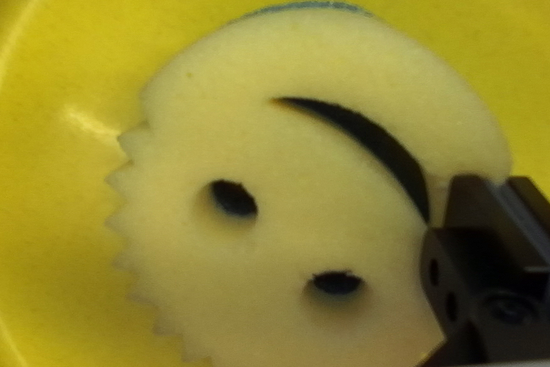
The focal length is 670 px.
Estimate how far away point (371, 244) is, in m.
0.16
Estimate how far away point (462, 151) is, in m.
0.15
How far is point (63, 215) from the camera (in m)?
0.21
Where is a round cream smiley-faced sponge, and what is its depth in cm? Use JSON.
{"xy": [297, 243], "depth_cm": 16.5}
